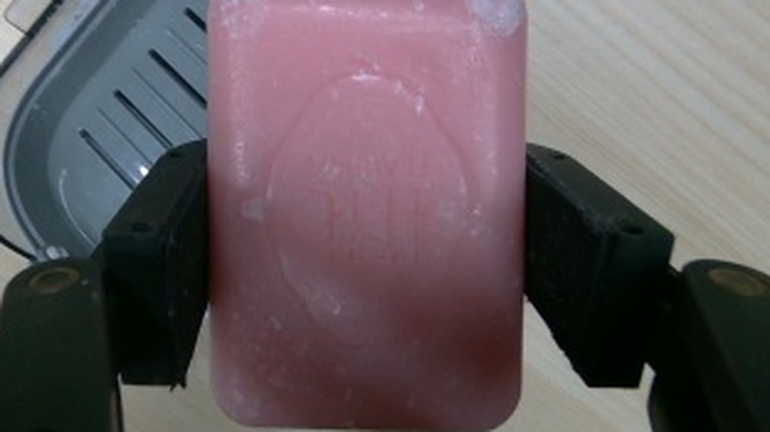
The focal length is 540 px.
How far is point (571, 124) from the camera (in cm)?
19.7
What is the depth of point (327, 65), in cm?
8.1
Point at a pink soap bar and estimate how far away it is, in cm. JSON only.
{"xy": [368, 60], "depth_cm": 8.1}
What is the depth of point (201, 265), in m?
0.086
